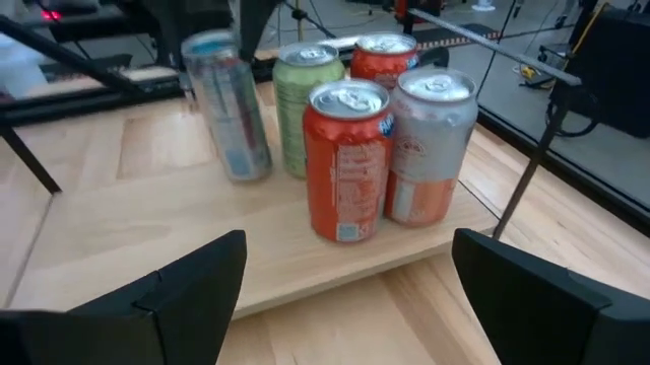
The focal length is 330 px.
Hauling the red can at (348, 120) over to the silver-blue can at (219, 74), which side of the red can at (348, 120) is the trailing side, right or left?
[A] right [B] left

[A]

Between the claim that the silver-blue can at (219, 74) is further left than the red can at (348, 120) and the claim that the red can at (348, 120) is further left than the silver-blue can at (219, 74), which is mistaken, the first claim or the second claim?
[A] the first claim [B] the second claim

[B]

